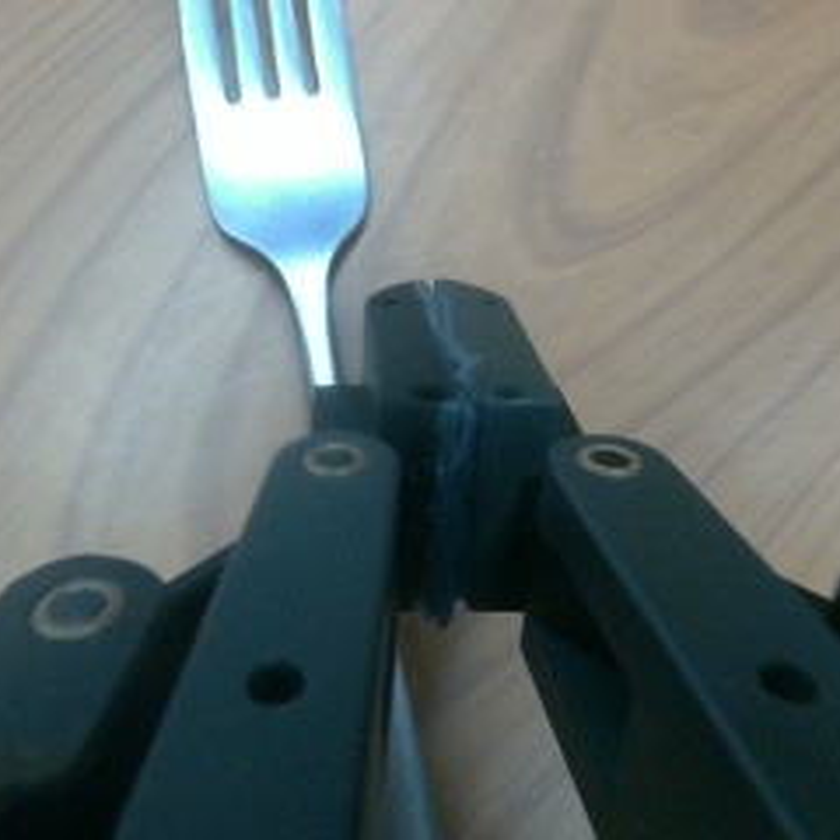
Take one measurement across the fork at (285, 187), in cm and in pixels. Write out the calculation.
Actual span ≈ 2.4 cm
Endpoints: (209, 199), (368, 175)
Span in the image = √((368 − 209)² + (199 − 175)²) = 161 px
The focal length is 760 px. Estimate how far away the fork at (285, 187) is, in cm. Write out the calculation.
Distance from the camera = focal length × actual span ÷ span in the image = 760 × 2.4 ÷ 161 = 11.3 cm
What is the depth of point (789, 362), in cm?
12.0
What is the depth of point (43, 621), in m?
0.061
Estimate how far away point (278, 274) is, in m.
0.112
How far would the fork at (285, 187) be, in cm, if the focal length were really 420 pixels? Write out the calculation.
Distance from the camera = focal length × actual span ÷ span in the image = 420 × 2.4 ÷ 161 = 6.3 cm
